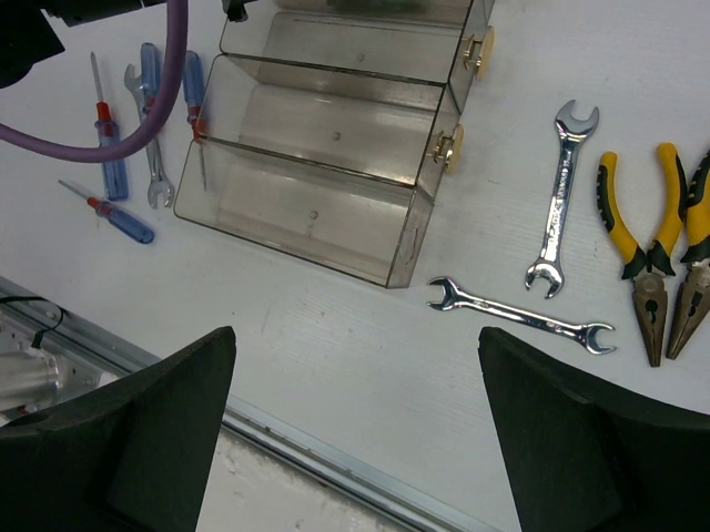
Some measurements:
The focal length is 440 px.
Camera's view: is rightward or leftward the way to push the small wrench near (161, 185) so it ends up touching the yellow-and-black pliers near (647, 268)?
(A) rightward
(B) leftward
A
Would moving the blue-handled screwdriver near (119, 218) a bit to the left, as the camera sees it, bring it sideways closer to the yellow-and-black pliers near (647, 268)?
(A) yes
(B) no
B
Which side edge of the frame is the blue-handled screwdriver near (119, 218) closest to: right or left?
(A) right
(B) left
B
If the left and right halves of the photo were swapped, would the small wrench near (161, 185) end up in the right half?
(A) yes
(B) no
A
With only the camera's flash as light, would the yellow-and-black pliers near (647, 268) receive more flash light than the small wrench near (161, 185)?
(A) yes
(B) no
A
